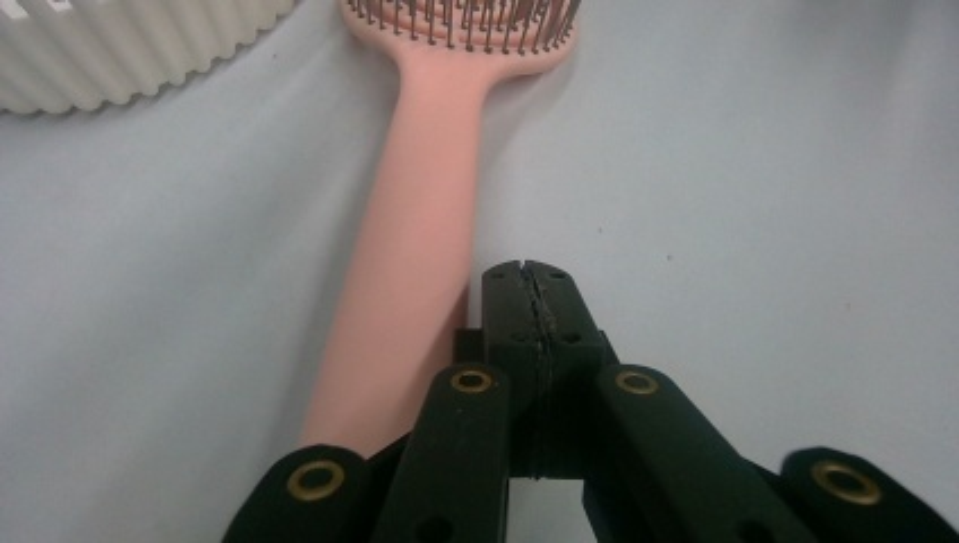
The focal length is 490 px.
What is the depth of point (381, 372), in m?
0.083
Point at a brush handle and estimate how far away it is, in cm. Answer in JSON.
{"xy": [401, 311], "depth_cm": 9.5}
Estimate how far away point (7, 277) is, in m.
0.113
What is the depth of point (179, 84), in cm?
13.6
